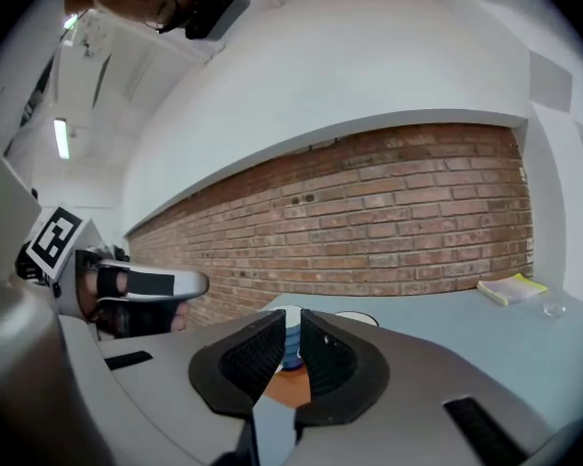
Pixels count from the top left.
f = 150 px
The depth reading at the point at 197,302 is 1.110 meters.
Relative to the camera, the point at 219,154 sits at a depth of 0.725 meters.
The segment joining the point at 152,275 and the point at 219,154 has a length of 0.816 meters.
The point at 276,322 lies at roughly 0.094 meters from the camera.
